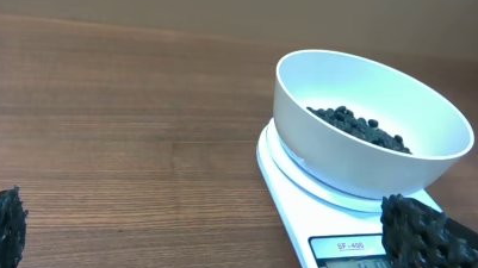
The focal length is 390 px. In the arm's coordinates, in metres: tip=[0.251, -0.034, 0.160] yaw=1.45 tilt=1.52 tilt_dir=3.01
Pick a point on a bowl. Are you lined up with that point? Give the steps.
Bowl: at (327, 80)
Spot straight below the gripper: below the image
Error right in the image ~ 0.140 m
Error up in the image ~ 0.286 m
Image right, in the arm's axes = (cos(yaw), sin(yaw)) = (cos(1.45), sin(1.45)) = (0.121, 0.993)
Image up, in the arm's axes = (-sin(yaw), cos(yaw)) = (-0.993, 0.121)
Move = error right * image right + error up * image up = 0.140 * (0.121, 0.993) + 0.286 * (-0.993, 0.121) = (-0.267, 0.174) m
Target = tip + move = (0.251, -0.034) + (-0.267, 0.174) = (-0.016, 0.140) m
Length of the move = sqrt((-0.267)**2 + 0.174**2) = 0.319 m
Lined up (within 0.02 m)? 0.319 >= 0.02, so no
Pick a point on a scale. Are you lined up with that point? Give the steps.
Scale: at (329, 218)
Spot straight below the gripper: below the image
Error right in the image ~ 0.120 m
Error up in the image ~ 0.145 m
Image right, in the arm's axes = (cos(yaw), sin(yaw)) = (cos(1.45), sin(1.45)) = (0.121, 0.993)
Image up, in the arm's axes = (-sin(yaw), cos(yaw)) = (-0.993, 0.121)
Move = error right * image right + error up * image up = 0.120 * (0.121, 0.993) + 0.145 * (-0.993, 0.121) = (-0.129, 0.137) m
Target = tip + move = (0.251, -0.034) + (-0.129, 0.137) = (0.122, 0.103) m
Length of the move = sqrt((-0.129)**2 + 0.137**2) = 0.188 m
Lined up (within 0.02 m)? 0.188 >= 0.02, so no
